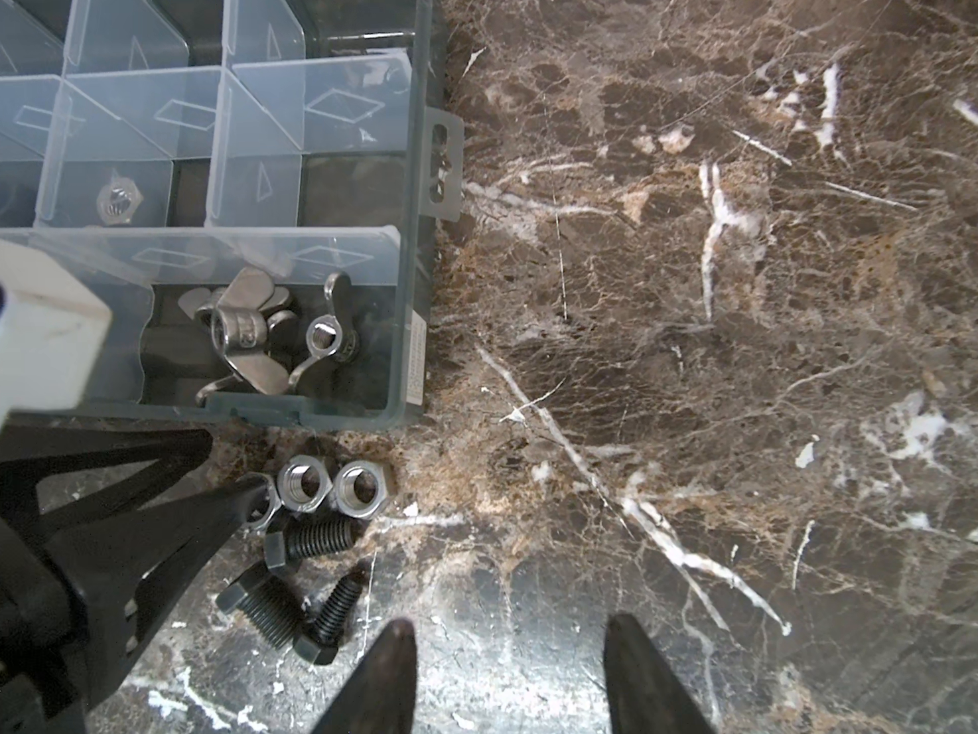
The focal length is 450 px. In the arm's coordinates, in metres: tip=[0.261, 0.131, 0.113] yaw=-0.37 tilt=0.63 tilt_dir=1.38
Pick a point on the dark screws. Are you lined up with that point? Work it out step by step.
Dark screws: pixel (314, 537)
Spot straight below the gripper: (538, 546)
Error right in the picture ~ -0.095 m
Error up in the picture ~ 0.005 m
Picture right, in the arm's axes = (cos(yaw), sin(yaw)) = (cos(-0.37), sin(-0.37)) = (0.932, -0.362)
Picture up, in the arm's axes = (-sin(yaw), cos(yaw)) = (0.362, 0.932)
Move = error right * picture right + error up * picture up = -0.095 * (0.932, -0.362) + 0.005 * (0.362, 0.932) = (-0.087, 0.039) m
Target = tip + move = (0.261, 0.131) + (-0.087, 0.039) = (0.174, 0.170) m
Length of the move = sqrt((-0.087)**2 + 0.039**2) = 0.095 m
Lined up (within 0.02 m)? 0.095 >= 0.02, so no
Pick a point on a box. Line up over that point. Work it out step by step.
Box: pixel (420, 268)
Spot straight below the gripper: (538, 546)
Error right in the picture ~ -0.043 m
Error up in the picture ~ 0.106 m
Picture right, in the arm's axes = (cos(yaw), sin(yaw)) = (cos(-0.37), sin(-0.37)) = (0.932, -0.362)
Picture up, in the arm's axes = (-sin(yaw), cos(yaw)) = (0.362, 0.932)
Move = error right * picture right + error up * picture up = -0.043 * (0.932, -0.362) + 0.106 * (0.362, 0.932) = (-0.002, 0.114) m
Target = tip + move = (0.261, 0.131) + (-0.002, 0.114) = (0.259, 0.245) m
Length of the move = sqrt((-0.002)**2 + 0.114**2) = 0.114 m
Lined up before moving (within 0.02 m)? 0.114 >= 0.02, so no
